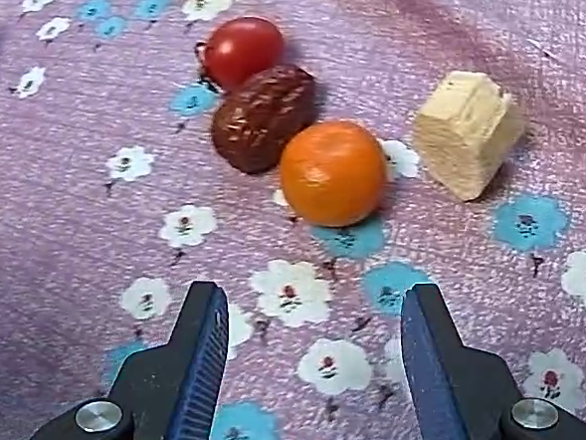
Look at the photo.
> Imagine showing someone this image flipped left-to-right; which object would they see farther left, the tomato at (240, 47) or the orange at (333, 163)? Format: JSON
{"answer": "the orange"}
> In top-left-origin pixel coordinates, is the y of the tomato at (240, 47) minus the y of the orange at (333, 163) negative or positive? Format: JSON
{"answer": "negative"}
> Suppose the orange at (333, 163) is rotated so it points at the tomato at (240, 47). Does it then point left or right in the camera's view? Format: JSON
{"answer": "left"}
